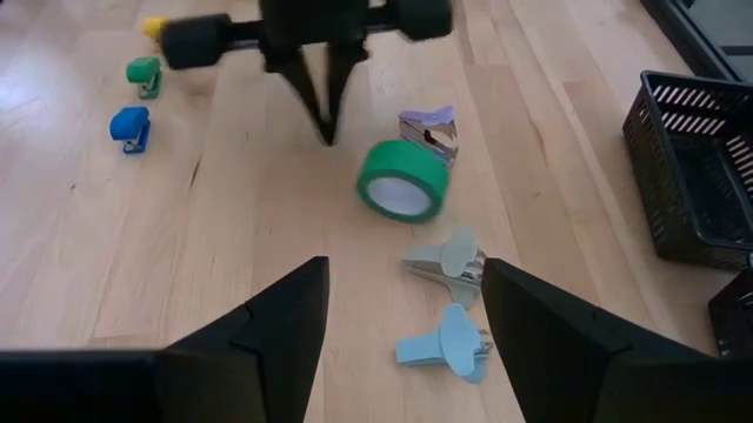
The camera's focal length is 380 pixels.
Sideways direction for the black basket at (x=688, y=122) to reach alignment with the gripper, in image terms: left.
In this picture, the green tape roll is positioned, with respect to the black basket at (x=688, y=122), to the left.
